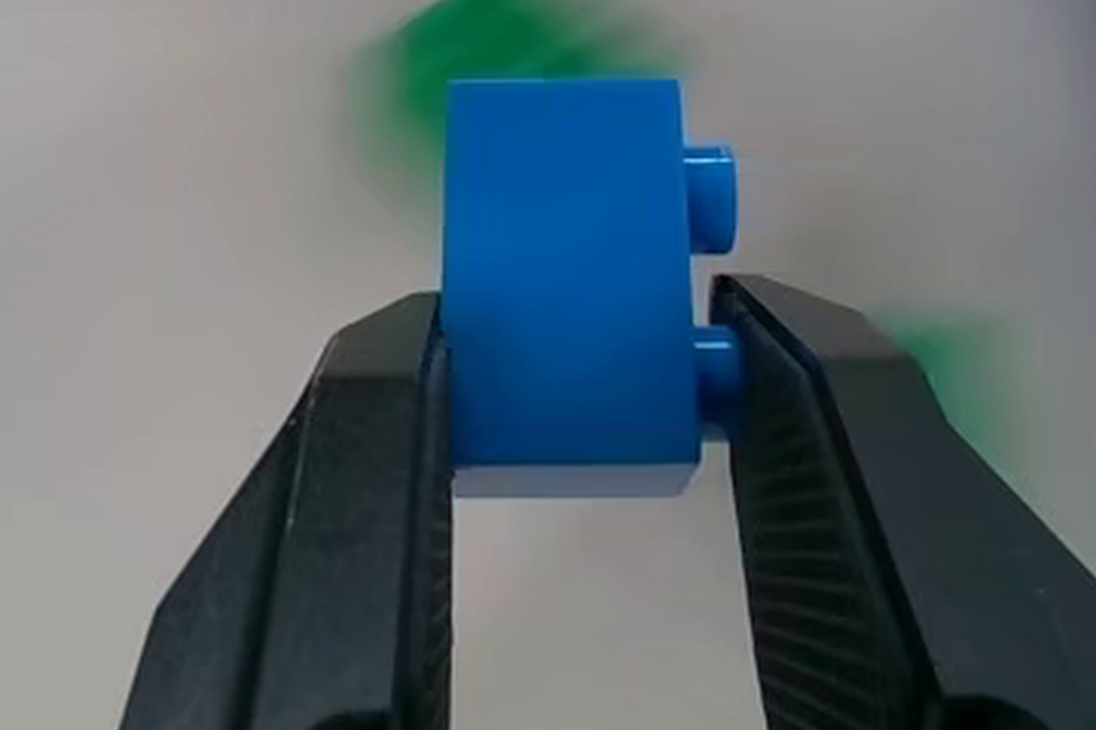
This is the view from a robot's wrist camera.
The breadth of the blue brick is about 19 mm.
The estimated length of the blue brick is 34 mm.
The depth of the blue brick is 93 mm.
